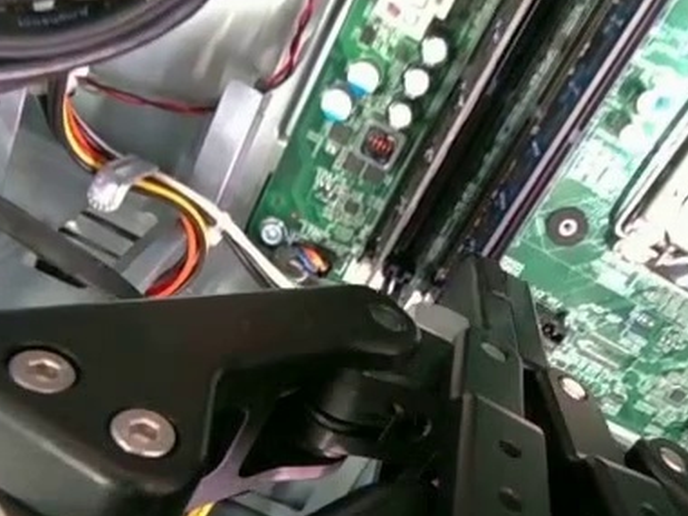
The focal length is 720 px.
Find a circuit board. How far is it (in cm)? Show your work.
Pixel: (388, 82)
Edges: (331, 49), (452, 105)
Span in the image = √((452 − 331)² + (105 − 49)²) = 133 px
Real span ≈ 3.5 cm
Depth = focal length × real span ÷ span in the image = 720 × 3.5 ÷ 133 = 18.9 cm
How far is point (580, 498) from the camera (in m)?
0.104
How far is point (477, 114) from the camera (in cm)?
18.3
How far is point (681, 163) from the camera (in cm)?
19.2
